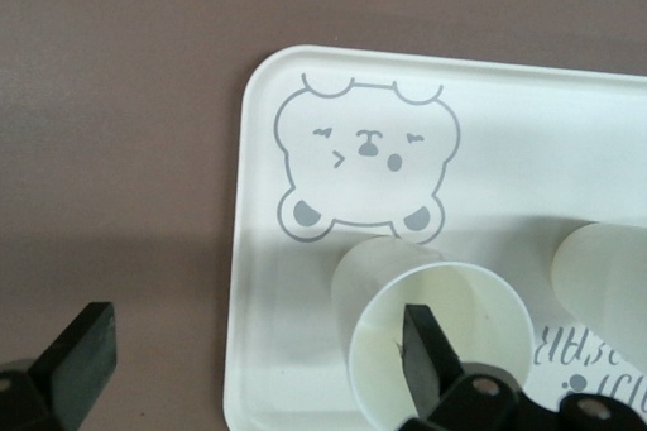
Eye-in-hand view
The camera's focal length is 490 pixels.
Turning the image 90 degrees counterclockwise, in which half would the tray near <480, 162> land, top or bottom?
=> top
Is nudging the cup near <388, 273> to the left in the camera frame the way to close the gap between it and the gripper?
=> yes
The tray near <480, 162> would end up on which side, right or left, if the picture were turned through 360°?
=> right
